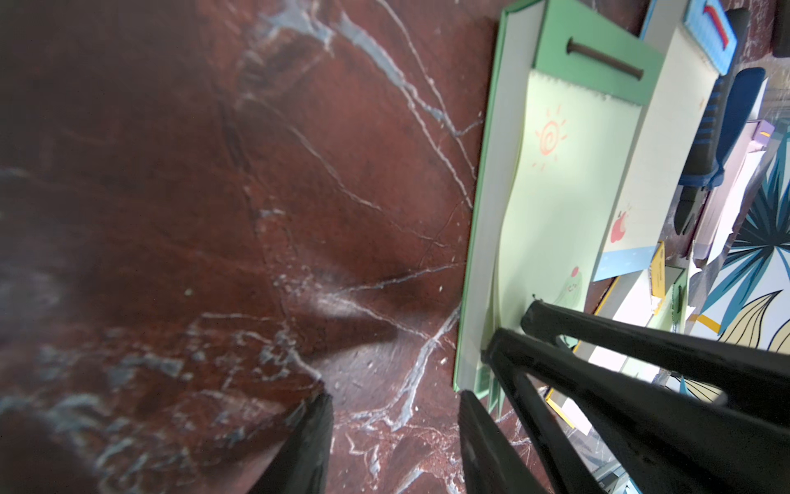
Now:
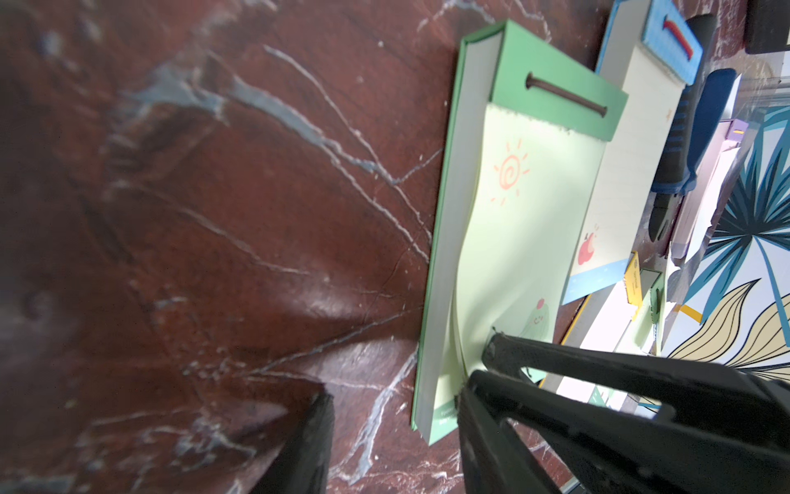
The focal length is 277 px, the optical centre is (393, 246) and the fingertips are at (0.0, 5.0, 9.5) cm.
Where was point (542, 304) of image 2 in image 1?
[576, 272]
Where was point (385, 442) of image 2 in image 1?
[425, 395]
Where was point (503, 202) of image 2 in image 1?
[543, 168]
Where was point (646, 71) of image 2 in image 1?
[684, 55]
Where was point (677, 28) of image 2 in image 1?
[716, 14]
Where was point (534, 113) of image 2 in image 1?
[573, 79]
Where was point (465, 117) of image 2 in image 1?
[508, 85]
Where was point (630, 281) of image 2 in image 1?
[655, 271]
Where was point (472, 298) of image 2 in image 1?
[513, 259]
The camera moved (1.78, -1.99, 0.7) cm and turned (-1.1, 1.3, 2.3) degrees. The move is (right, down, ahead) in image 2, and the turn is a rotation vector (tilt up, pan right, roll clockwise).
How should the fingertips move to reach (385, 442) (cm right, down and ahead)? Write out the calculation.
Same point in image 1: (425, 395)
Lens distortion: small
With the camera's turn undone = (425, 395) rotated by (1.1, -1.3, -2.3) degrees = (424, 387)
Disparity in y = 387 - 442 = -55 px
Pixels from centre = 387 - 246 = 141 px
Depth = (focal length * move down - pixels from centre * move ahead) / disparity = (277 * (-1.99) - 141 * 0.7) / (-55) = (-551.23 - 98.7) / (-55) = -649.93 / (-55) = 11.8 cm
Right of the camera: about -0.3 cm
Down from the camera: about 7.8 cm
From the fingertips = (right, down, depth) - fingertips = (-0.3, 7.8, 11.8) - (0.0, 5.0, 9.5) = (-0.3, 2.8, 2.3) cm
Between the fingers? no
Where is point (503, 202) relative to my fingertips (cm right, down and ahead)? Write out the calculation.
Same point in image 1: (543, 168)
Lens distortion: small
With the camera's turn undone = (543, 168) rotated by (1.1, -1.3, -2.3) degrees = (532, 157)
Disparity in y = 157 - 202 = -45 px
Pixels from centre = 157 - 246 = -89 px
Depth = (focal length * move down - pixels from centre * move ahead) / disparity = (277 * (-1.99) - (-89) * 0.7) / (-45) = (-551.23 - (-62.3)) / (-45) = -488.93 / (-45) = 10.9 cm
Right of the camera = (x - centre x) * depth / focal length = (503 - 393) * 10.9 / 277 = 4.3 cm
Down from the camera = (y - centre y) * depth / focal length = (202 - 246) * 10.9 / 277 = -1.7 cm
From the fingertips = (right, down, depth) - fingertips = (4.3, -1.7, 10.9) - (0.0, 5.0, 9.5) = (4.3, -6.7, 1.4) cm
Between the fingers? no
